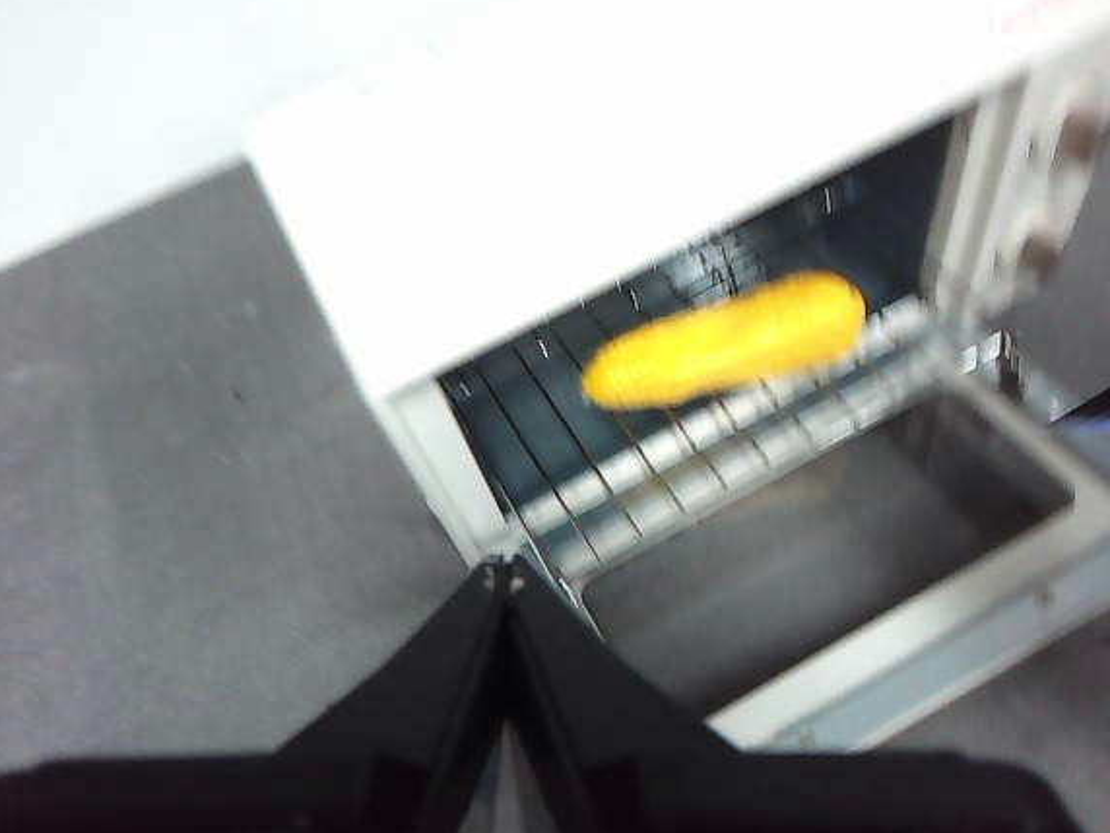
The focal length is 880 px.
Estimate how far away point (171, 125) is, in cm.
73.6
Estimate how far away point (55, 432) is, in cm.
64.0
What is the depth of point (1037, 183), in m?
0.414
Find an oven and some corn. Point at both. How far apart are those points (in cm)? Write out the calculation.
Oven: at (676, 129), depth ≈ 35.8 cm
Corn: at (796, 323), depth ≈ 42.2 cm
Difference across the image ≈ 10.1 cm
Depth difference = 42.2 − 35.8 = 6.4 cm
Distance = √(difference across the image² + depth difference²) = √(10.1² + 6.4²) = 12.0 cm
